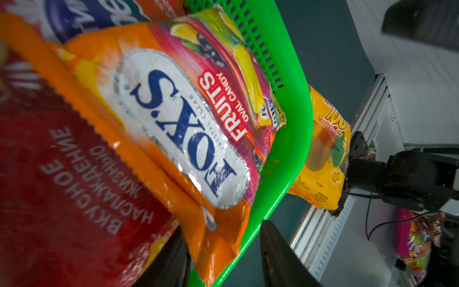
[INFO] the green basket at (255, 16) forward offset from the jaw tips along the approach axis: 10.9 cm
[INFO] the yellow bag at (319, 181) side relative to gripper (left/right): Right
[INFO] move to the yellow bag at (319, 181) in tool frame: Right 12.3 cm, then down 5.6 cm, then forward 10.5 cm
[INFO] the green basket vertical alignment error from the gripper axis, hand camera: Up 11.4 cm
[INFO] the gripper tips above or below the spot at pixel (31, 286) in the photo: Above
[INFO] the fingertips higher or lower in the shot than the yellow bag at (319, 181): Lower
